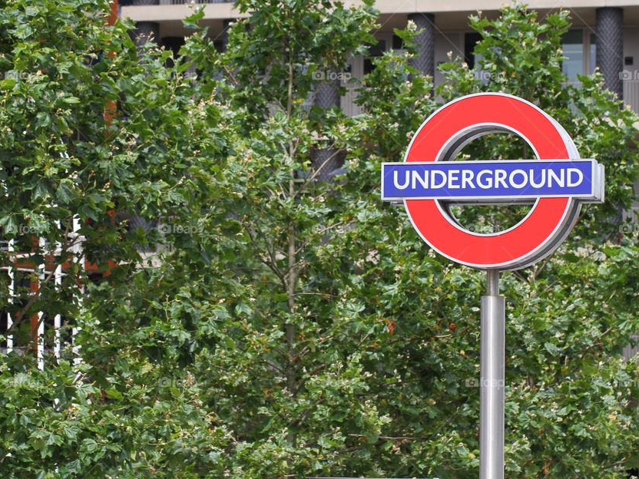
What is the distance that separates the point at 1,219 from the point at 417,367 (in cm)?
989

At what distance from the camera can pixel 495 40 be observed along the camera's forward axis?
33.5m

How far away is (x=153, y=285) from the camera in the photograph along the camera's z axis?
24.1 metres

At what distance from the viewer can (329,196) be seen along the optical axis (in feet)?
106

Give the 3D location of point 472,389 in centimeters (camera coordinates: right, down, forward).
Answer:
(191, 187, 2975)

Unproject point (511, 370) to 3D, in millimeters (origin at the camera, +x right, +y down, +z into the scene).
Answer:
(2411, 1647, 30024)

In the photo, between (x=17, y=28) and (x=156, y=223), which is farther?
(x=156, y=223)

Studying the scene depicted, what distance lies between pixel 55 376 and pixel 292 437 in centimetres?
888

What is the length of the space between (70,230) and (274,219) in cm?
486

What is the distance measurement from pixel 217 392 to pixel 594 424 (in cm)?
483

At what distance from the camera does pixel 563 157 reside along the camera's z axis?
671 inches

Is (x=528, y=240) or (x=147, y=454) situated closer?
(x=528, y=240)

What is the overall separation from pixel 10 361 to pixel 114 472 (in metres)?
1.56

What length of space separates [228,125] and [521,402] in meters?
5.05

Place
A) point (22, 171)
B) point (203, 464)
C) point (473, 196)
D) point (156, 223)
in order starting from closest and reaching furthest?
1. point (473, 196)
2. point (22, 171)
3. point (203, 464)
4. point (156, 223)

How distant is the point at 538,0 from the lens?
57402 millimetres

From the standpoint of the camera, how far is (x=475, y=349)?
98.7 feet

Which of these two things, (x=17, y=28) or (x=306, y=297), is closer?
(x=17, y=28)

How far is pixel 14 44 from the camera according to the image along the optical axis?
22192mm

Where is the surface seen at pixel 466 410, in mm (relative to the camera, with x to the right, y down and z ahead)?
(1800, 2092, 29209)

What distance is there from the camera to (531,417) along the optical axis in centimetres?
2917

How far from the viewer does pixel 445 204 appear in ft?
57.7

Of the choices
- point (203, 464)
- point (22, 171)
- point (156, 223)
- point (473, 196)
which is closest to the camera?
point (473, 196)
